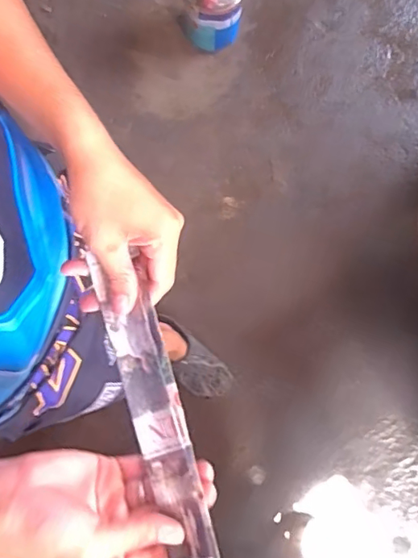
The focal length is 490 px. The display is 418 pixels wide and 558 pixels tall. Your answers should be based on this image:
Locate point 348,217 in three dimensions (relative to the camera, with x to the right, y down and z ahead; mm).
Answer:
(395, -176, 1354)

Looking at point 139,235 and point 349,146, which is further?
point 349,146

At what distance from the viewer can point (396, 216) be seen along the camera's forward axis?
133.1 cm

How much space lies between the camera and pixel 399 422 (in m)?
1.340

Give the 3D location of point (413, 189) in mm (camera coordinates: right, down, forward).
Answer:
(591, -256, 1354)

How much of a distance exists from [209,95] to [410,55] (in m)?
0.642

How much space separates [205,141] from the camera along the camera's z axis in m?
1.391

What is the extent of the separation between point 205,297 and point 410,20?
1059mm

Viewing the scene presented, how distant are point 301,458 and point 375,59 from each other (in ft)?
3.789

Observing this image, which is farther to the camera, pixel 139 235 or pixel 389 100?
pixel 389 100

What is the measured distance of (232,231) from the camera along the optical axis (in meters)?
1.397

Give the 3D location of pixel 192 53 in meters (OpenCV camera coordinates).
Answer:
(-0.048, -0.653, 1.363)

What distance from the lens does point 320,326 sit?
137.3cm

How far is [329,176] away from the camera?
54.06 inches

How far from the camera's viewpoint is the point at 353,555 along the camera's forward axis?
135.3cm

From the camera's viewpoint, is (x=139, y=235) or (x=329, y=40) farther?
(x=329, y=40)

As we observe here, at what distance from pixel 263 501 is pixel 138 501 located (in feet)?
3.347

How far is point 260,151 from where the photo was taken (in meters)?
1.391

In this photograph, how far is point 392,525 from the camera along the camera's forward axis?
4.444ft

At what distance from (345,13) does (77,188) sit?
1.376 meters

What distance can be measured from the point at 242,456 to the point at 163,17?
1249 mm
